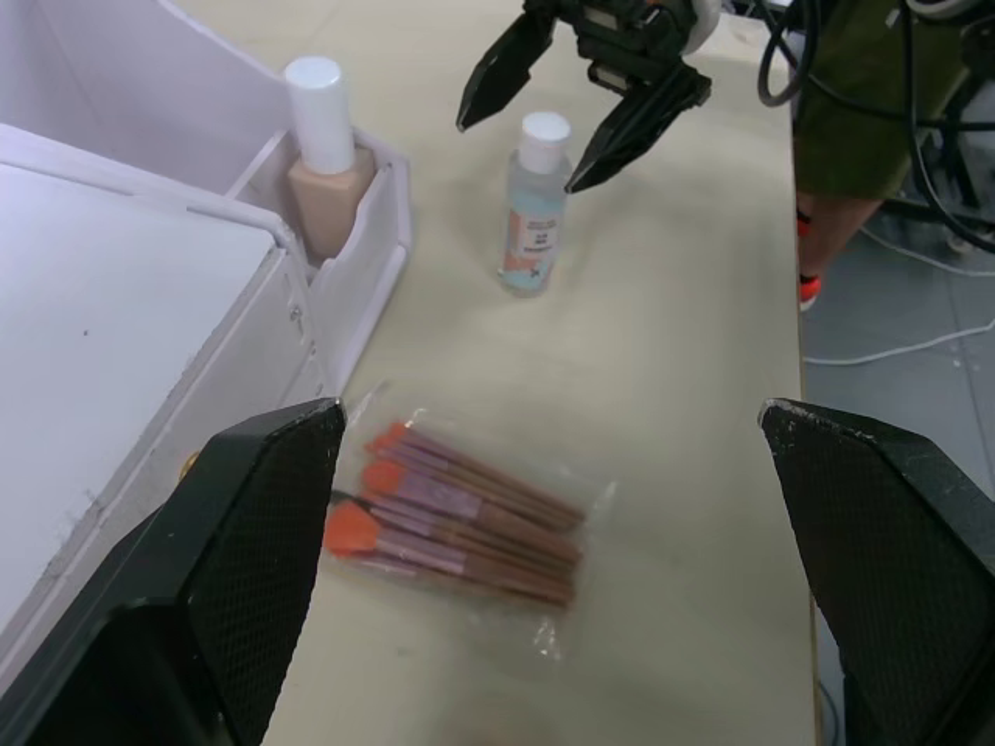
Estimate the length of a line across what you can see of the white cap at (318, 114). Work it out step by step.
Real size ≈ 2.3 cm
Endpoints: (295, 120), (347, 109)
Apparent size = √((347 − 295)² + (120 − 109)²) = 53 px
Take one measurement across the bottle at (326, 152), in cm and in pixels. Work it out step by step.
Real size ≈ 8.0 cm
Endpoints: (300, 57), (349, 234)
Apparent size = √((349 − 300)² + (234 − 57)²) = 184 px
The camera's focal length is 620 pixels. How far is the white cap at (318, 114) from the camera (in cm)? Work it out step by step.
Depth = focal length × real size ÷ apparent size = 620 × 2.3 ÷ 53 = 26.9 cm
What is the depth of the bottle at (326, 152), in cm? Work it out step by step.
Depth = focal length × real size ÷ apparent size = 620 × 8.0 ÷ 184 = 27.0 cm
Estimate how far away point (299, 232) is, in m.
0.30
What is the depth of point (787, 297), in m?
0.37
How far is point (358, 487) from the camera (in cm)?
27.7
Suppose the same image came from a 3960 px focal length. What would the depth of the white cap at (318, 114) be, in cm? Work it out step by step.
Depth = focal length × real size ÷ apparent size = 3960 × 2.3 ÷ 53 = 171.8 cm
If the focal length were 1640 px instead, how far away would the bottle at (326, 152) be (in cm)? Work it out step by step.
Depth = focal length × real size ÷ apparent size = 1640 × 8.0 ÷ 184 = 71.3 cm
